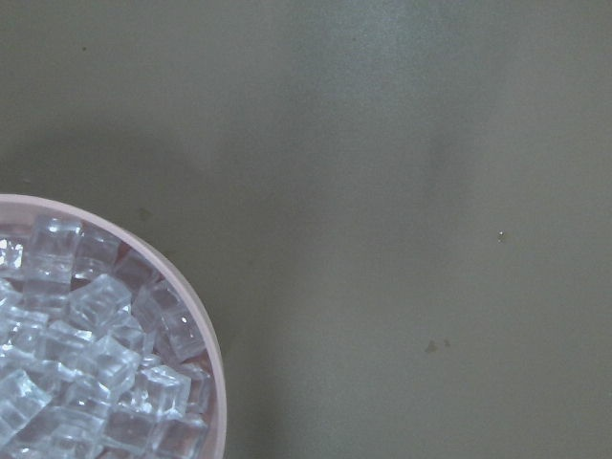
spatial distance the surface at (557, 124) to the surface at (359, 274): 17 centimetres
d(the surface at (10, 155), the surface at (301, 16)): 21 centimetres
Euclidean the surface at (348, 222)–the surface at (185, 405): 15 centimetres
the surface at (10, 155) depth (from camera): 29 centimetres
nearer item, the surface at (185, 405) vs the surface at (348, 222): The surface at (185, 405)
